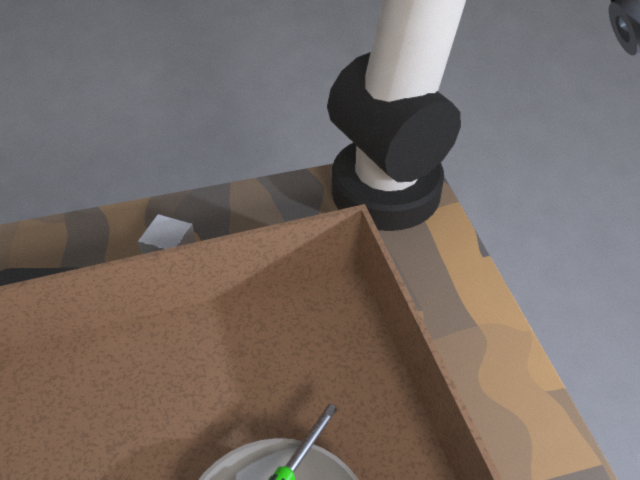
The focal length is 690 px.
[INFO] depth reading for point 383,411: 53.8 centimetres
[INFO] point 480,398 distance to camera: 54.9 centimetres
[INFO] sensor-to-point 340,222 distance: 59.0 centimetres
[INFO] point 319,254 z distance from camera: 61.3 centimetres
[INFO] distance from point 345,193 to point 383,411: 21.7 centimetres
